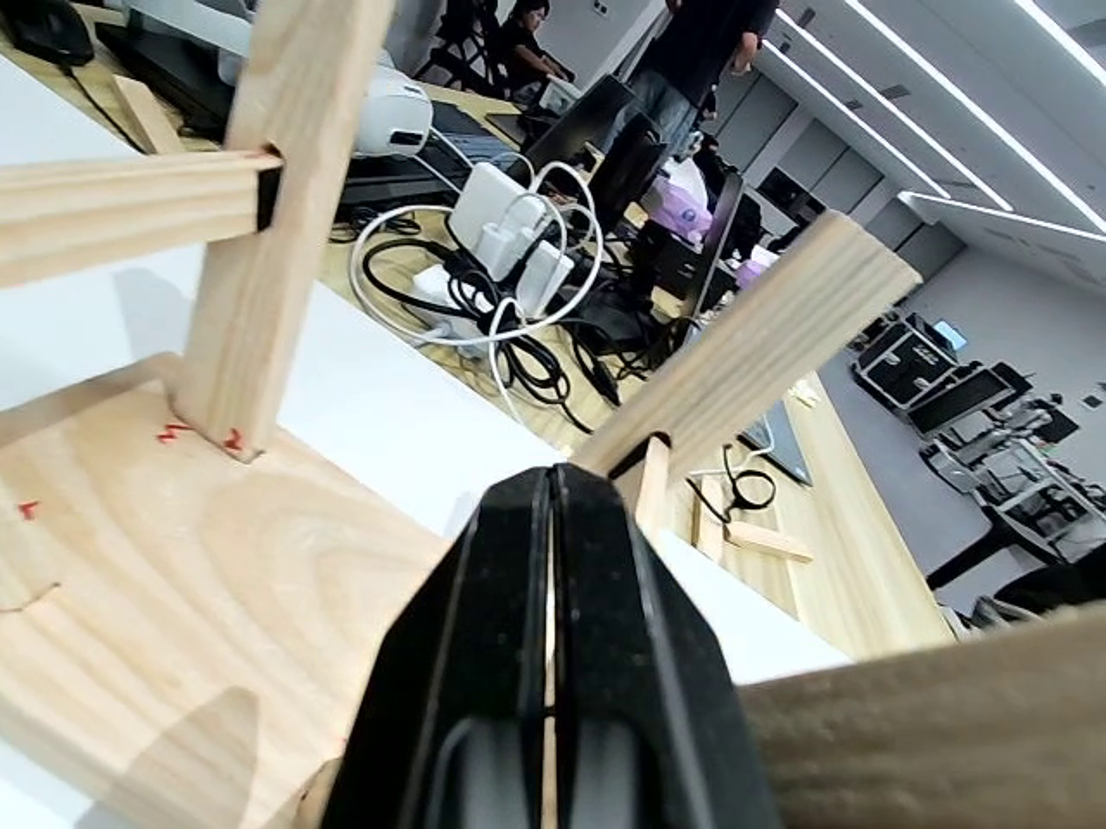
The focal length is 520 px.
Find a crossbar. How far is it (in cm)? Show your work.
Location: (104, 204)
Edges: (135, 158), (142, 254)
Size in the image = sqrt((142 - 135)^2 + (254 - 158)^2) = 96 px
Actual size: about 2.4 cm
Depth = focal length * actual size / size in the image = 520 * 2.4 / 96 = 13.0 cm
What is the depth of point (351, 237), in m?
0.47
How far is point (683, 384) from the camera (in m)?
0.22
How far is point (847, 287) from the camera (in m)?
0.20
